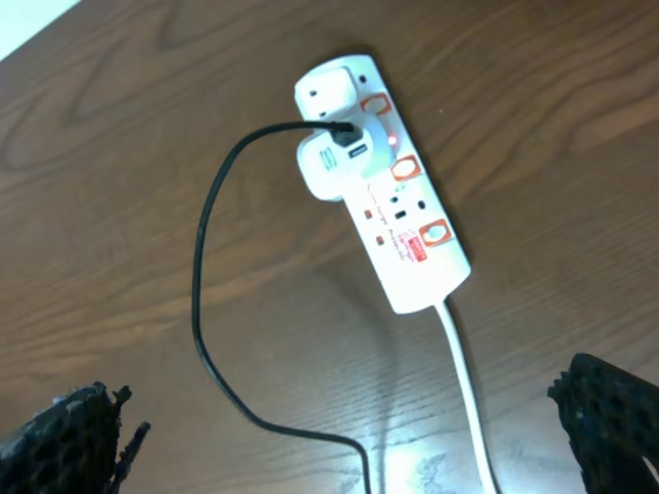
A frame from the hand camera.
Checking alignment with the white power strip at column 361, row 169: does the arm go left or right?
A. right B. left
A
How far away along the pointing direction is the white power strip at column 361, row 169 from the gripper fingertips?
A. 47 cm B. 24 cm
B
